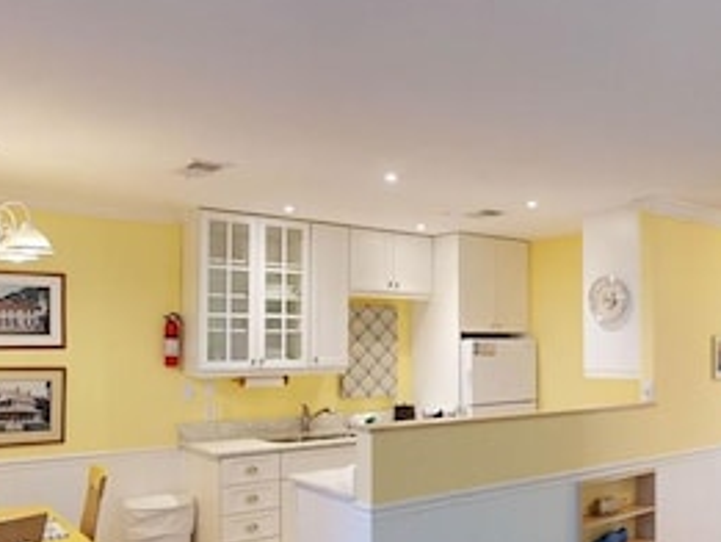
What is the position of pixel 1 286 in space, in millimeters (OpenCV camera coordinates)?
(-2046, 123, 4852)

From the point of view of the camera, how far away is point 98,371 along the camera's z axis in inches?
199

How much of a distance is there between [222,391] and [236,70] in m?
3.26

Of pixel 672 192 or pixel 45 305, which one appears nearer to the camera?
pixel 672 192

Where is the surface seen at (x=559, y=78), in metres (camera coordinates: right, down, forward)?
(0.67, -0.63, 2.45)

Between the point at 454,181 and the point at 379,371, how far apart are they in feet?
8.02

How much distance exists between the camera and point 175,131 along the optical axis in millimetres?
3290

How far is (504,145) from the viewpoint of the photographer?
3256 mm

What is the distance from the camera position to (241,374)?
5.18 meters

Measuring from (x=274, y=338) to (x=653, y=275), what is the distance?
101 inches

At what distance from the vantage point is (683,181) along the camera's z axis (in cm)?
380

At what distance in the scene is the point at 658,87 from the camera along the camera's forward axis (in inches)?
97.3

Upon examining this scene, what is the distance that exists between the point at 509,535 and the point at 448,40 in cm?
247

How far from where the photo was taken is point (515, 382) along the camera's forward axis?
5630 millimetres

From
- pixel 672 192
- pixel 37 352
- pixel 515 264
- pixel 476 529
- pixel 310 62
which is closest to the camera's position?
pixel 310 62

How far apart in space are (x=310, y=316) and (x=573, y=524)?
7.76ft

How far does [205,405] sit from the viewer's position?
5.33 m

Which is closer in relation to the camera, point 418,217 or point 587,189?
point 587,189

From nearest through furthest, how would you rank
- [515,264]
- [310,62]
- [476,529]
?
[310,62] → [476,529] → [515,264]

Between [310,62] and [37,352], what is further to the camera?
[37,352]

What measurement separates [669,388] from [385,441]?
6.85ft

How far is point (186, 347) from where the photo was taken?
5.20 m

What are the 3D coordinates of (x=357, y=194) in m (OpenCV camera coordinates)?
(0.02, -0.43, 4.46)
